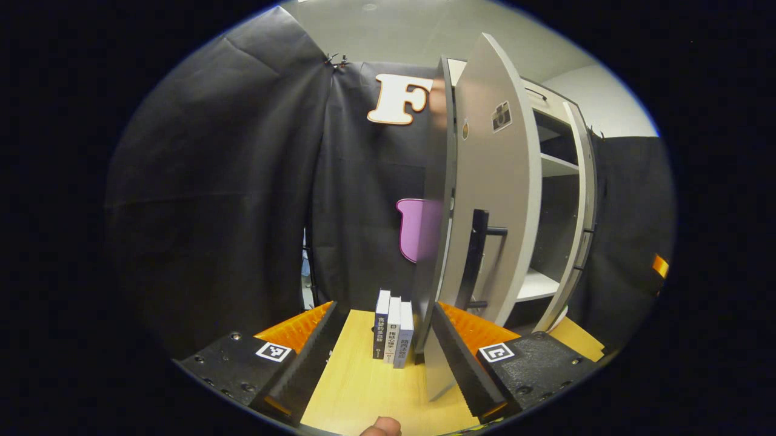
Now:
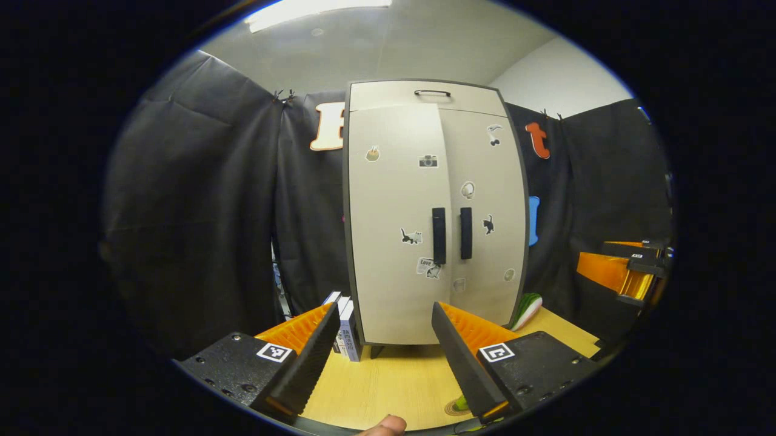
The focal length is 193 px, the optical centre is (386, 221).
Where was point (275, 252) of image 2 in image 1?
[307, 237]
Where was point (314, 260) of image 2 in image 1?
[352, 249]
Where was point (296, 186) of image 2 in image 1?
[343, 161]
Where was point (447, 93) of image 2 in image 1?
[541, 96]
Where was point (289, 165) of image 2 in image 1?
[336, 134]
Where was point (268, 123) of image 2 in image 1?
[318, 84]
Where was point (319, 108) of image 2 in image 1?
[379, 77]
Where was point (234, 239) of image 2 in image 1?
[265, 220]
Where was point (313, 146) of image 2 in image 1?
[371, 117]
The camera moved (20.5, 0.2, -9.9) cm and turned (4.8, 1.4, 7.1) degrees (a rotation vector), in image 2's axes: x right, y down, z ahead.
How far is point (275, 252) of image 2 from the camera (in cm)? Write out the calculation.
Same point in image 1: (307, 237)
Lens distortion: too large to triangulate
Depth by eye ≈ 77.2 cm
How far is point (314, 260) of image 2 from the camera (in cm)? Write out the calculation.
Same point in image 1: (352, 249)
Lens distortion: too large to triangulate
Depth by eye ≈ 84.0 cm
